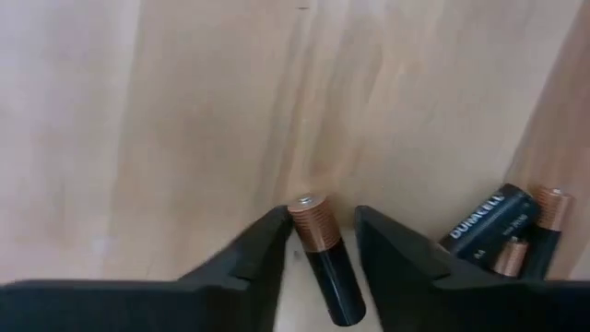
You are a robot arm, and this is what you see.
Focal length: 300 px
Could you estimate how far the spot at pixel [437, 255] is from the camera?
6.8 cm
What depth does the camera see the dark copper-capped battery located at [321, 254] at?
9.8 cm
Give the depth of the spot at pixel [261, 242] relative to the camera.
7.4 cm
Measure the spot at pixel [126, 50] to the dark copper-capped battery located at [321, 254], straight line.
9.1 cm
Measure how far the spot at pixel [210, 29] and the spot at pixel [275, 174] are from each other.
5.2 cm
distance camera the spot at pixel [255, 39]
9.5 cm
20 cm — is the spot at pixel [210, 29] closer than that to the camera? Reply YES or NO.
YES
